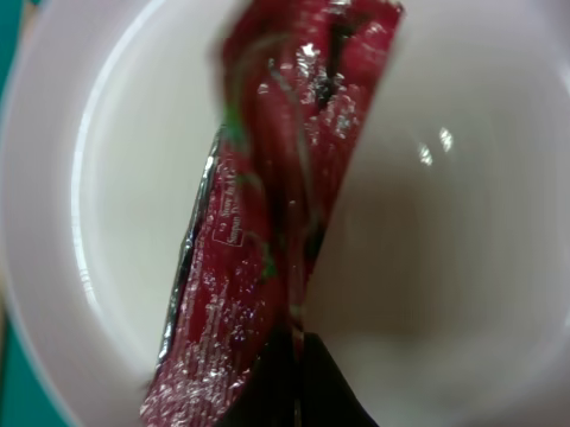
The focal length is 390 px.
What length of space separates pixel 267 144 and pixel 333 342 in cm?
6.4

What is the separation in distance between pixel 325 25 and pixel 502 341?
102 mm

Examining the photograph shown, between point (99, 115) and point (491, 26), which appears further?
point (99, 115)

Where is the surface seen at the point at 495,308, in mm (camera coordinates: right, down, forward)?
(58, 26, 104)

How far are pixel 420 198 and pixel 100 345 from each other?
109mm

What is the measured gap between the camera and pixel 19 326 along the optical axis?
118 millimetres

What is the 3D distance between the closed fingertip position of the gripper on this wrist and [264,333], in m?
0.017

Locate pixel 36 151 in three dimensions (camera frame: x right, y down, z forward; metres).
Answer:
(-0.077, -0.019, 0.120)

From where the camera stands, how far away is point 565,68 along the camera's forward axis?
9.6cm

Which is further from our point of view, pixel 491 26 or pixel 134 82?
pixel 134 82

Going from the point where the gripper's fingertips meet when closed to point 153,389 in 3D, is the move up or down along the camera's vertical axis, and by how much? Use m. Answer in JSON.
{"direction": "down", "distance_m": 0.019}

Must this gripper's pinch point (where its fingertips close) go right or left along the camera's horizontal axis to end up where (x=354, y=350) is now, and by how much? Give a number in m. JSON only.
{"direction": "right", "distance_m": 0.019}

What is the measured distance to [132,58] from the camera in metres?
0.125

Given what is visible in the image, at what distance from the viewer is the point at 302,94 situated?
4.40 inches

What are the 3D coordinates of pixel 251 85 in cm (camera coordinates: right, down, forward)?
(-1.0, -3.7, 11.2)

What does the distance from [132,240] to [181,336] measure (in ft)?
0.117

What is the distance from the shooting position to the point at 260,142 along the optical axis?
112mm

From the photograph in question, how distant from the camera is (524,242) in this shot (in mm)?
102

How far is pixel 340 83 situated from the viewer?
4.45 inches

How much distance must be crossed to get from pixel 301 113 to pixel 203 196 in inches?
1.50

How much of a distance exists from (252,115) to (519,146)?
0.074 meters

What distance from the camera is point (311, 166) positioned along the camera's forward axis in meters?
0.114

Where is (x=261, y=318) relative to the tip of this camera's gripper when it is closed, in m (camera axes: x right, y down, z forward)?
(-0.009, -0.004, 0.015)

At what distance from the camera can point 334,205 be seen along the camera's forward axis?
0.118m
